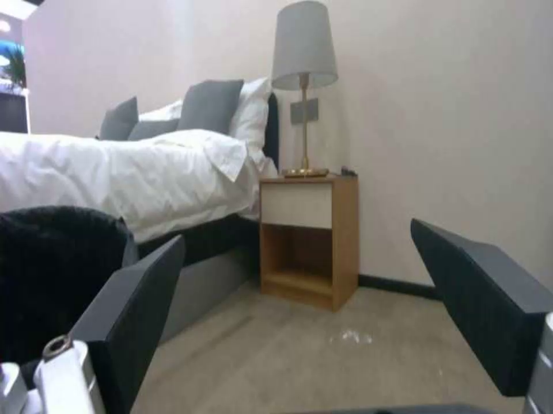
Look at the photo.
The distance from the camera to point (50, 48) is 343.5 centimeters.
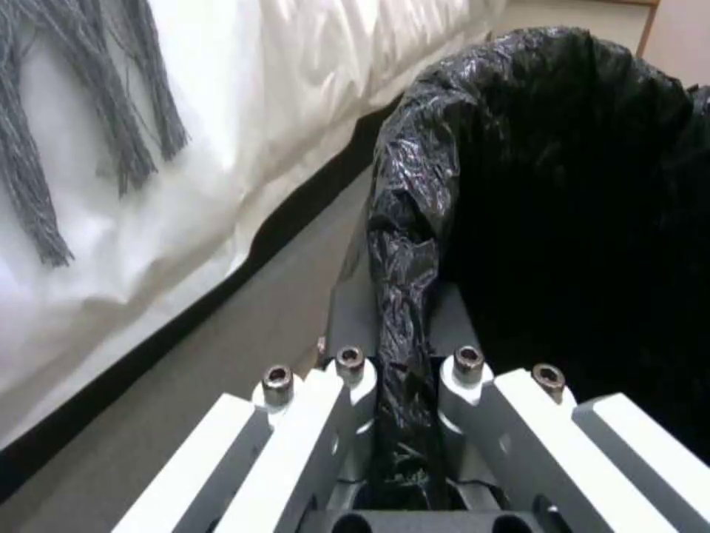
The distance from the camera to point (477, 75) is 13.1 centimeters.
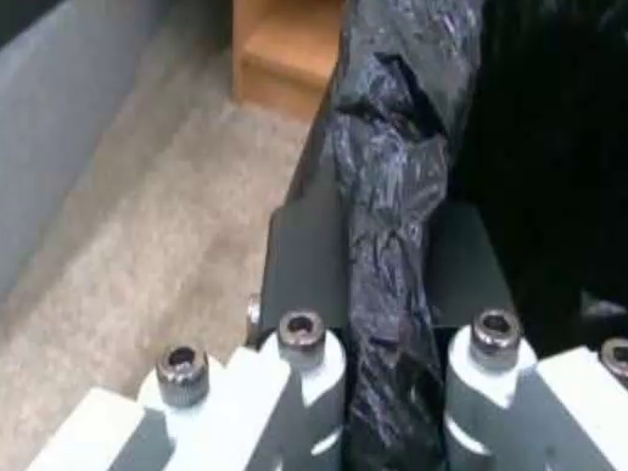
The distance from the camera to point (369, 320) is 9.9 centimeters.
